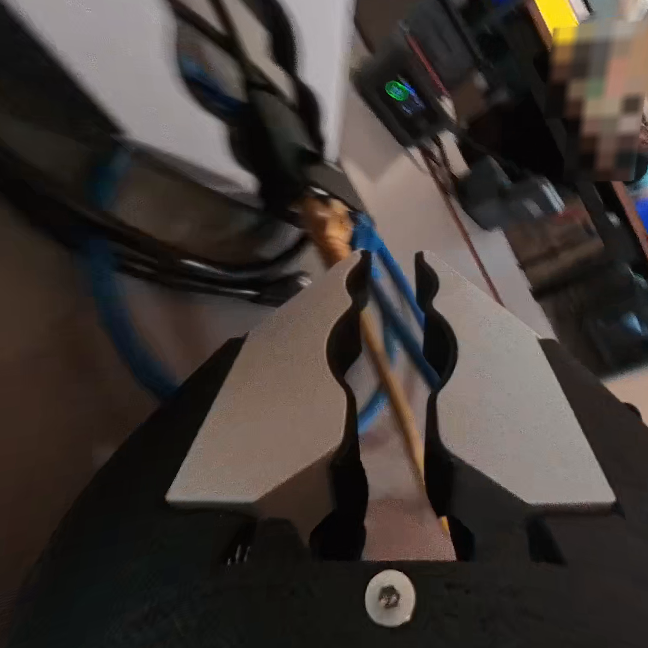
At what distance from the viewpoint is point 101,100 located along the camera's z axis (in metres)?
0.108

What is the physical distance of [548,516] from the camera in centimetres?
6.0

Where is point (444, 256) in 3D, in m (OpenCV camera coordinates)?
(0.104, -0.057, 0.352)

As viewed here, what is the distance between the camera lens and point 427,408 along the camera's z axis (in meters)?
0.237

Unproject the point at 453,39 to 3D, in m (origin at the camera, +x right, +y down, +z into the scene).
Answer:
(0.112, -0.243, 0.343)

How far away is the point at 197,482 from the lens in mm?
73

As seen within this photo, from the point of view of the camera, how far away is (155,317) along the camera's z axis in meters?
0.142

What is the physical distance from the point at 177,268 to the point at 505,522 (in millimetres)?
115

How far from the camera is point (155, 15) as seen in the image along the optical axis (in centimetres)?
9.9

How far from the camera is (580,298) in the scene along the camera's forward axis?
3.576 metres

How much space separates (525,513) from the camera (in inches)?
2.39

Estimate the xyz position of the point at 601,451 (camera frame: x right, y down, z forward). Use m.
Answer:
(0.045, 0.020, 0.066)

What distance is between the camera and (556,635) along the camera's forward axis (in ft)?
0.151
